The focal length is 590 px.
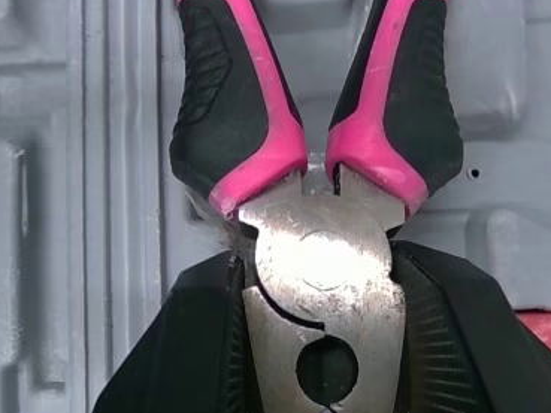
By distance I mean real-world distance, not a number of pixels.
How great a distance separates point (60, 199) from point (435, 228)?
79 millimetres

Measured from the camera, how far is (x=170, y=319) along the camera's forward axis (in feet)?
0.24

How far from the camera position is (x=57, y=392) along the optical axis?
0.403 feet

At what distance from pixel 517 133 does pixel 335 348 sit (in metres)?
0.06

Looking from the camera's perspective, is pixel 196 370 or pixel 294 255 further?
pixel 294 255

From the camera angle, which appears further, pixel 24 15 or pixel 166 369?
pixel 24 15

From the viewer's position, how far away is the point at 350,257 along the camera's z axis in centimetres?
8.8

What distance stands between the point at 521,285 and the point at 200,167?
6.5 cm

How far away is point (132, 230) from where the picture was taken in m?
0.12

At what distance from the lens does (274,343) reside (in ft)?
0.28

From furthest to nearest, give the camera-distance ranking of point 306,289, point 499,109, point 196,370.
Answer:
1. point 499,109
2. point 306,289
3. point 196,370

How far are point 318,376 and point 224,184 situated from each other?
0.03m

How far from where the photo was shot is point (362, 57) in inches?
3.96

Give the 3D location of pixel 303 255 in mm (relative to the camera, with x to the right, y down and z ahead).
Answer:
(4, 7, 88)

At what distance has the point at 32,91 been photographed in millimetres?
133

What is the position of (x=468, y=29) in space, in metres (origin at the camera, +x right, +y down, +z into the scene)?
(0.039, -0.036, 0.120)

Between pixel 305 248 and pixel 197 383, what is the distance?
3.1 cm

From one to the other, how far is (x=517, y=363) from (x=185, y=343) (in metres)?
0.04

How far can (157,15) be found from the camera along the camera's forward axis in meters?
0.13

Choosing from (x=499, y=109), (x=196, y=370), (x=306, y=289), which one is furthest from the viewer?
(x=499, y=109)

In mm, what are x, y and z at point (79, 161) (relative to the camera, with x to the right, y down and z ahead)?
(-41, -9, 124)

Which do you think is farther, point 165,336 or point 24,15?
point 24,15

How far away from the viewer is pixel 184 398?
6.2 centimetres
